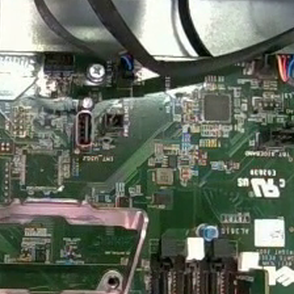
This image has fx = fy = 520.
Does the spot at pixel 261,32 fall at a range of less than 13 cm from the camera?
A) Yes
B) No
B) No
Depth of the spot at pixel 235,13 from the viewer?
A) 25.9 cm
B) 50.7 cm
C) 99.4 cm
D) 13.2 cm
A) 25.9 cm
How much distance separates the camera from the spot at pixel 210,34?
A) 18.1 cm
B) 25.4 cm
B) 25.4 cm
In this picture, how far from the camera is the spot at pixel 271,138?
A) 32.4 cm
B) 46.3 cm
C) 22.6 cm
C) 22.6 cm
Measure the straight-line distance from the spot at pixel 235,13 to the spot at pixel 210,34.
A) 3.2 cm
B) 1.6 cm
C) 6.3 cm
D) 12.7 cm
B) 1.6 cm
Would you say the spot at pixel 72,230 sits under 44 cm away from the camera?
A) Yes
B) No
A) Yes
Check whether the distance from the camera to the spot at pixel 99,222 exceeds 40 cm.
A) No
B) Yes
A) No
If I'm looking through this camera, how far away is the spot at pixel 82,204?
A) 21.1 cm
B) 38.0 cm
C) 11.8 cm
A) 21.1 cm
